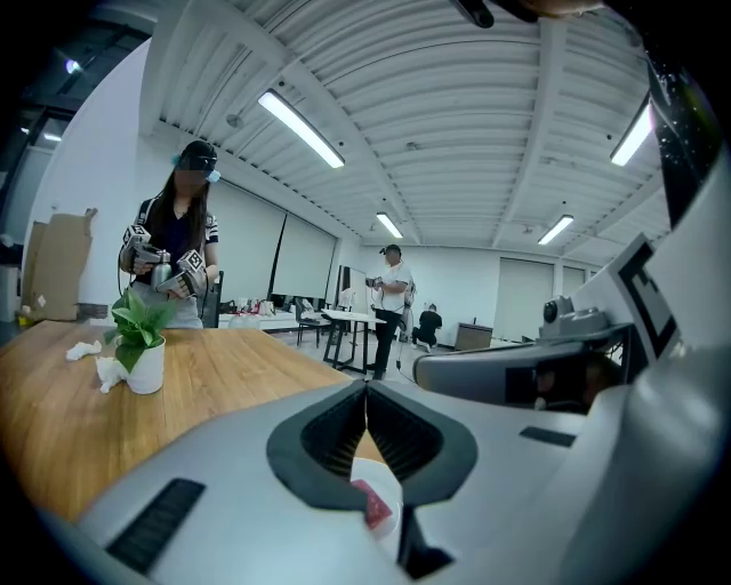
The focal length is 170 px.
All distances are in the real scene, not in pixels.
the point at (322, 354) ↔ the point at (440, 310) distance:
3.04m
depth of the point at (516, 339):
3.28m
estimated depth of the point at (297, 147):
1.95m
viewer distance to the point at (440, 310):
4.15m
